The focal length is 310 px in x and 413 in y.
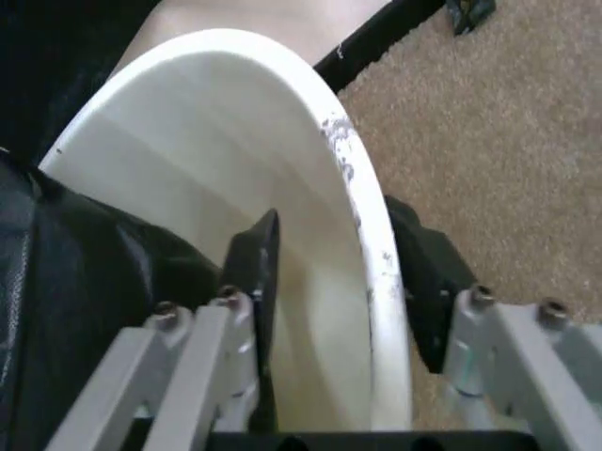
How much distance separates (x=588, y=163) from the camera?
0.299 meters

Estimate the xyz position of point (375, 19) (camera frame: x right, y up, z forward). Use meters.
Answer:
(0.104, 0.205, 0.401)

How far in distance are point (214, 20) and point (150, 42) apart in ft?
0.228

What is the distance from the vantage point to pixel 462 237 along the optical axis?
331 mm

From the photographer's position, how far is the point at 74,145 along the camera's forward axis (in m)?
0.172

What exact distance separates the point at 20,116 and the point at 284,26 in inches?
10.81

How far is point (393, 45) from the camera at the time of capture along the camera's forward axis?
16.93 inches

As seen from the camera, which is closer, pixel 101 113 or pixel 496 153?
pixel 101 113

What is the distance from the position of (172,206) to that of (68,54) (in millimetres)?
178

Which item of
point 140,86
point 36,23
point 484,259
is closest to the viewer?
point 140,86

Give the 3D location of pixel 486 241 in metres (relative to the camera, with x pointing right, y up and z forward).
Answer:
(0.201, -0.013, 0.320)

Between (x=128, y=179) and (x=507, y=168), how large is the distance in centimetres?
36.4

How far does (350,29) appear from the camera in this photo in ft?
1.315

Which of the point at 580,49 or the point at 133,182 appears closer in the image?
the point at 133,182

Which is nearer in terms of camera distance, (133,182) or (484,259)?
(133,182)

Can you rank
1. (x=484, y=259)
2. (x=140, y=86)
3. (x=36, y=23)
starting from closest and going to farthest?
(x=140, y=86), (x=36, y=23), (x=484, y=259)

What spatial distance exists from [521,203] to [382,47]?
234 mm

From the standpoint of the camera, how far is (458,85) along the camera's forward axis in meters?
0.378

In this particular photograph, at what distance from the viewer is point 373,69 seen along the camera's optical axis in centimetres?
43.5

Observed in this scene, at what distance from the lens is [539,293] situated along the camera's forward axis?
0.289m

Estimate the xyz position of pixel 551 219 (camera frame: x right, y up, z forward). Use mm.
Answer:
(255, 5, 300)

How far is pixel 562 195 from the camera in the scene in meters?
0.302

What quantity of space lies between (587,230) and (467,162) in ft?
0.388
